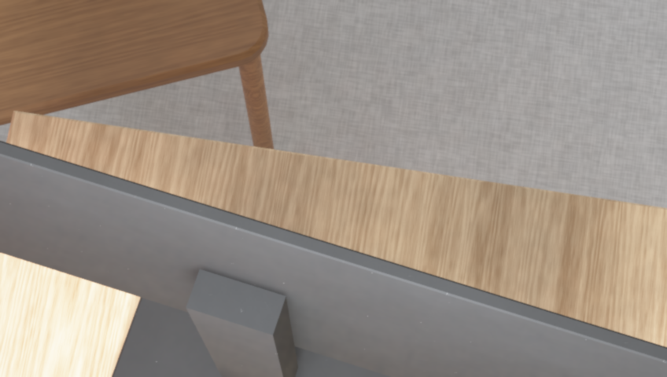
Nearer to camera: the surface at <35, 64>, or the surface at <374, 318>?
surface at <374, 318>

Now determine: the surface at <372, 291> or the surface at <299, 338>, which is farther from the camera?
surface at <299, 338>

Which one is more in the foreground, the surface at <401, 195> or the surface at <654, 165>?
surface at <401, 195>

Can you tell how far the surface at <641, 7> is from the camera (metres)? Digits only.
2.133

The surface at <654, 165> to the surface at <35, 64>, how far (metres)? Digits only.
0.928

